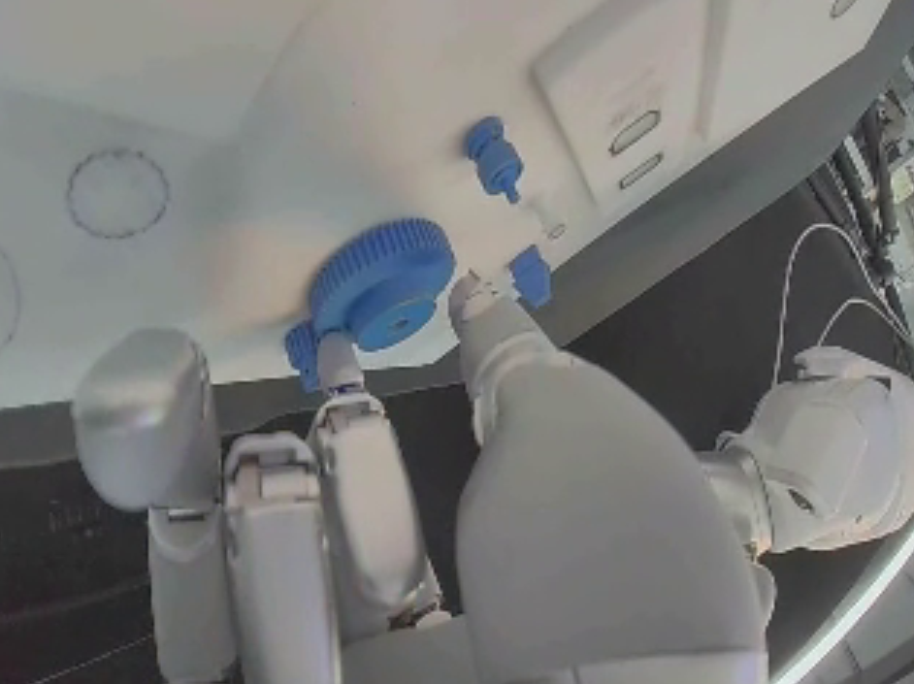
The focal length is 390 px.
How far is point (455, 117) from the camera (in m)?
0.10
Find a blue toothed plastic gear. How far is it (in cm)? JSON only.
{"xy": [382, 283], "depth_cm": 13.7}
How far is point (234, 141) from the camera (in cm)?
7.2
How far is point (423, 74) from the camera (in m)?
0.08
